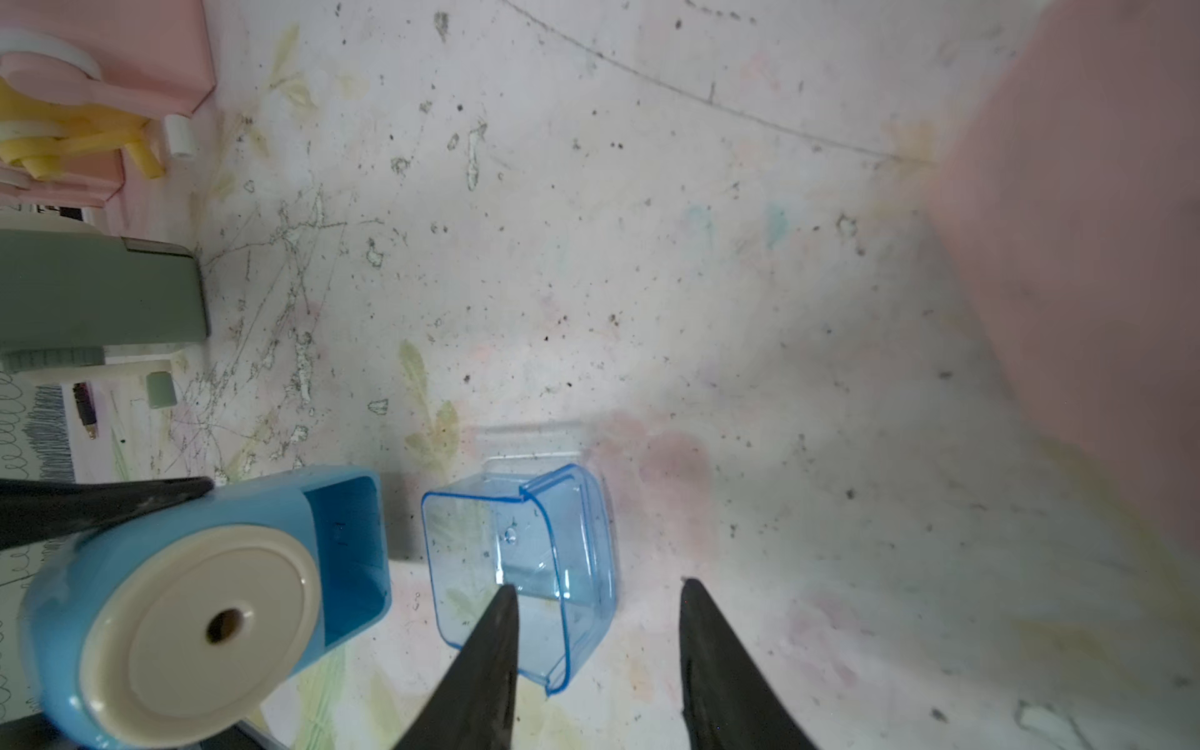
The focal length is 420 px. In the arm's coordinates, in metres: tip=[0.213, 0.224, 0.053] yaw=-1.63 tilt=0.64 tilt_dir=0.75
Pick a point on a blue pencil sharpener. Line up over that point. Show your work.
Blue pencil sharpener: pixel (177, 610)
Spot straight below the gripper: (660, 535)
Error right in the image ≈ -0.099 m
Error up in the image ≈ -0.008 m
Image right, in the arm's axes = (cos(yaw), sin(yaw)) = (cos(-1.63), sin(-1.63)) = (-0.059, -0.998)
Image up, in the arm's axes = (-sin(yaw), cos(yaw)) = (0.998, -0.059)
Move = error right * image right + error up * image up = -0.099 * (-0.059, -0.998) + (-0.008) * (0.998, -0.059) = (-0.002, 0.099) m
Goal = tip + move = (0.213, 0.224) + (-0.002, 0.099) = (0.211, 0.323) m
Length of the move = sqrt((-0.002)^2 + 0.099^2) = 0.099 m
Lined up to begin with (within 0.02 m)? 0.099 >= 0.02, so no
